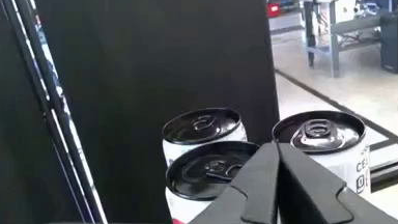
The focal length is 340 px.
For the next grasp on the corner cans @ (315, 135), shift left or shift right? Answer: Right
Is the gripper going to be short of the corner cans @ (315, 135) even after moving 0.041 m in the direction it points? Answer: Yes
